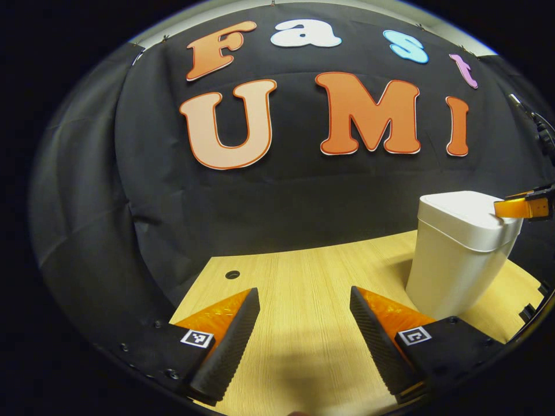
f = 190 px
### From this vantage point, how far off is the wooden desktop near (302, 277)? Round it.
54 centimeters

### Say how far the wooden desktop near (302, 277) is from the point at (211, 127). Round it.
59 centimeters

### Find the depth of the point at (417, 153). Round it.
47 centimeters

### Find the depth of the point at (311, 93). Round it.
43 centimeters

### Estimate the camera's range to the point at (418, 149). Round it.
46 centimeters

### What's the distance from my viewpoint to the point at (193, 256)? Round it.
66 centimeters

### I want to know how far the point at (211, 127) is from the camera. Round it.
48 centimeters

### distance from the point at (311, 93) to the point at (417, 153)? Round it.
42 centimeters

